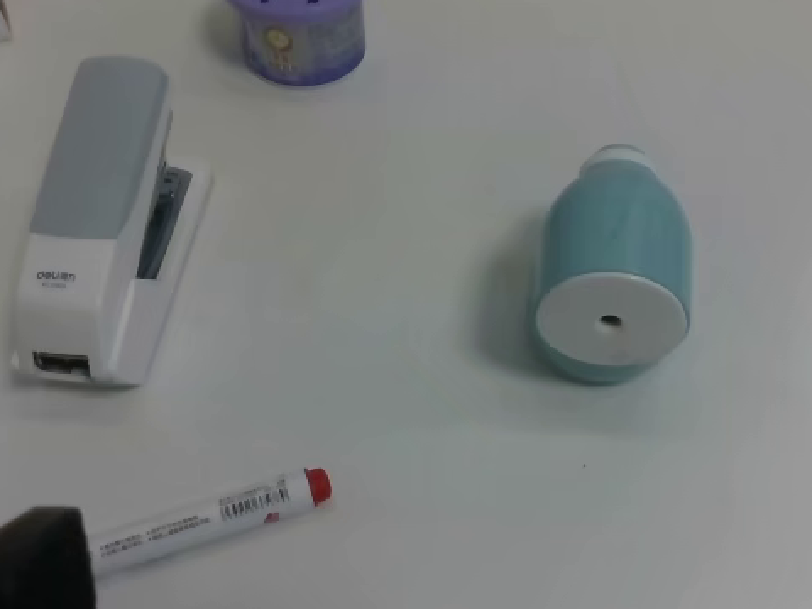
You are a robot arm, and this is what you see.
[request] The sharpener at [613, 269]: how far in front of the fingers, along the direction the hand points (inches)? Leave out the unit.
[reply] 9.8
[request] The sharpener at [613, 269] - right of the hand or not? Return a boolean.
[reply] true
